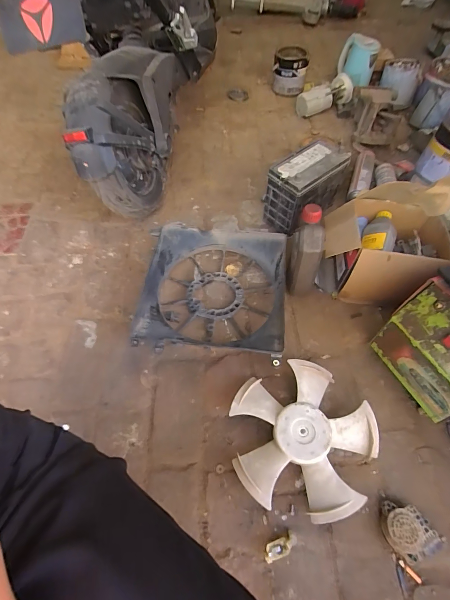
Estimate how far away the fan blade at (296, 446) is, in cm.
66.8
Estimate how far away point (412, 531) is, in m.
0.561
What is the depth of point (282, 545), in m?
0.572
